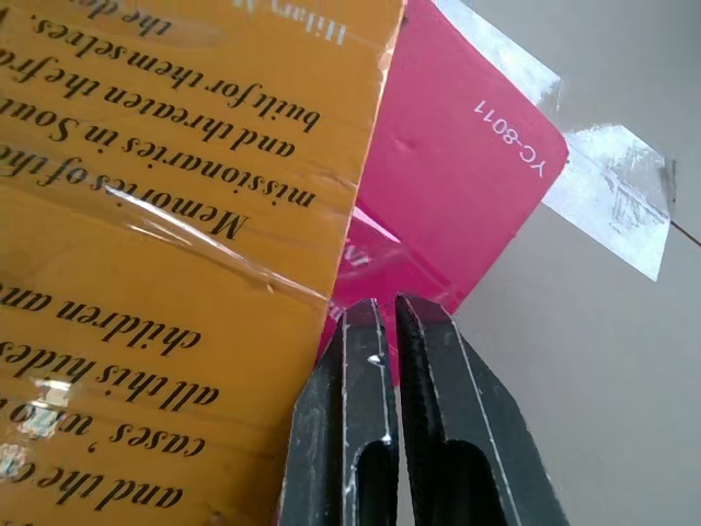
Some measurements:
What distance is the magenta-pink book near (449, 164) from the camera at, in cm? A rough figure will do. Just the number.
12
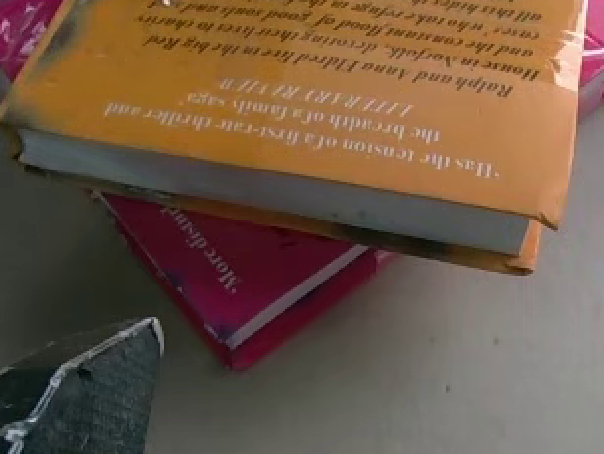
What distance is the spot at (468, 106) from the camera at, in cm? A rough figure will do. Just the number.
16
